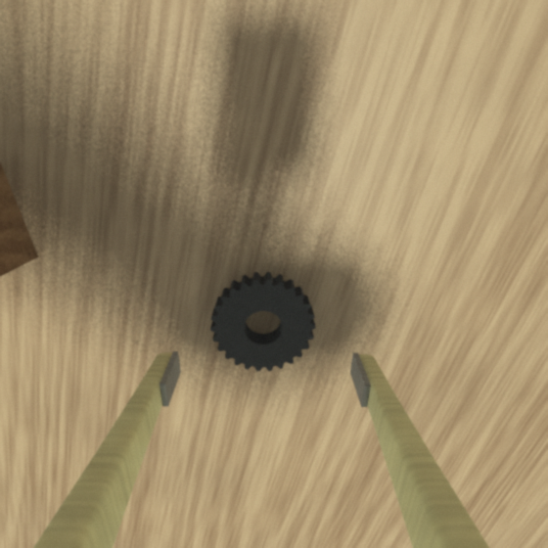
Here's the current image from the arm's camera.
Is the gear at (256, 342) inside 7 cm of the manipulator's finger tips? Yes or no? yes
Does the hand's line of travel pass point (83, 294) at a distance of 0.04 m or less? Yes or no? no
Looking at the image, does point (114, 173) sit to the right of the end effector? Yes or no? no
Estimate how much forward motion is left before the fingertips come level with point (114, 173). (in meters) 0.040
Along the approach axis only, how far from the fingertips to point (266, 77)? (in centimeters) 4.3
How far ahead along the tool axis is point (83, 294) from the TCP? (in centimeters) 3.8
